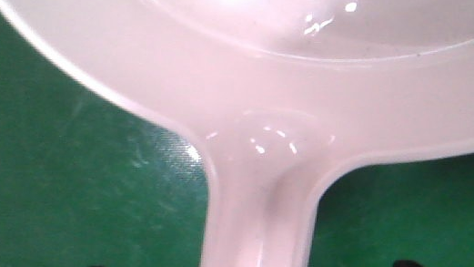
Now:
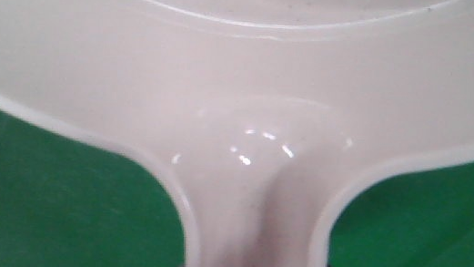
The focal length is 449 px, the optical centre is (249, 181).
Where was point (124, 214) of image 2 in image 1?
[177, 211]
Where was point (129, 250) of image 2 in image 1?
[177, 253]
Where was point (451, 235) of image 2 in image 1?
out of view
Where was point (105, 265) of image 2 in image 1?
out of view
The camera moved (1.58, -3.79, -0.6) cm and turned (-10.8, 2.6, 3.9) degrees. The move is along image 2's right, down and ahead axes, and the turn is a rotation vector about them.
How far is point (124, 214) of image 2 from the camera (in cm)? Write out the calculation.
In image 1: (177, 211)
Lens distortion: small
Corrected for the turn = (177, 211) rotated by (10.8, -2.6, -3.9) degrees = (155, 132)
Parallax in y = 132 - 214 = -82 px
Pixels from centre = 132 - 181 = -49 px
Depth = (focal length * move down - pixels from centre * move ahead) / parallax = (449 * (-3.79) - (-49) * (-0.6)) / (-82) = (-1701.71 - 29.4) / (-82) = -1731.11 / (-82) = 21.1 cm
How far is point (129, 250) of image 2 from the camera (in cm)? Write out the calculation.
In image 1: (177, 253)
Lens distortion: small
Corrected for the turn = (177, 253) rotated by (10.8, -2.6, -3.9) degrees = (159, 173)
Parallax in y = 173 - 250 = -77 px
Pixels from centre = 173 - 181 = -8 px
Depth = (focal length * move down - pixels from centre * move ahead) / parallax = (449 * (-3.79) - (-8) * (-0.6)) / (-77) = (-1701.71 - 4.8) / (-77) = -1706.51 / (-77) = 22.2 cm
